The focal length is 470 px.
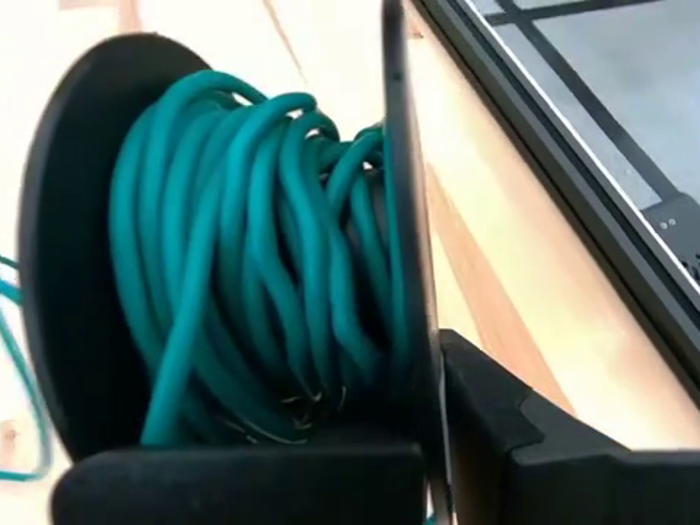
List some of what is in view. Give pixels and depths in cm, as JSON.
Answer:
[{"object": "black spool", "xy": [72, 241], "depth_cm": 7.6}]

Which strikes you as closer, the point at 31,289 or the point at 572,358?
the point at 31,289

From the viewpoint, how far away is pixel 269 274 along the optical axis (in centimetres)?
7.7

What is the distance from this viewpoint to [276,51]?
296 mm

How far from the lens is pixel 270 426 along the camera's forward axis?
3.24 inches

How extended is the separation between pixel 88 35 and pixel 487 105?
24.6cm

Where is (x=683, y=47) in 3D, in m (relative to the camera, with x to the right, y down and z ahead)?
(1.200, -0.777, 1.594)

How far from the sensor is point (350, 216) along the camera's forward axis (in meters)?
0.080

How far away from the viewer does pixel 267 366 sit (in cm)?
8.1

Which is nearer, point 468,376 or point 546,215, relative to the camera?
point 468,376

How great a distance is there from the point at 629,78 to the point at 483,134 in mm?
1591

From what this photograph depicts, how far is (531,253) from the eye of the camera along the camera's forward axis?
0.223m

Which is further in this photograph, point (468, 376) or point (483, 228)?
point (483, 228)

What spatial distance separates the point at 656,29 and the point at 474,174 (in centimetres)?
193.0

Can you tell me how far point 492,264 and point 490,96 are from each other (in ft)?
0.376

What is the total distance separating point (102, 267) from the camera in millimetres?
80

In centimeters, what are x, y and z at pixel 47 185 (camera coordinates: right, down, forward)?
(-4.5, -1.1, 7.3)

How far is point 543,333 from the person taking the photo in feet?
0.662
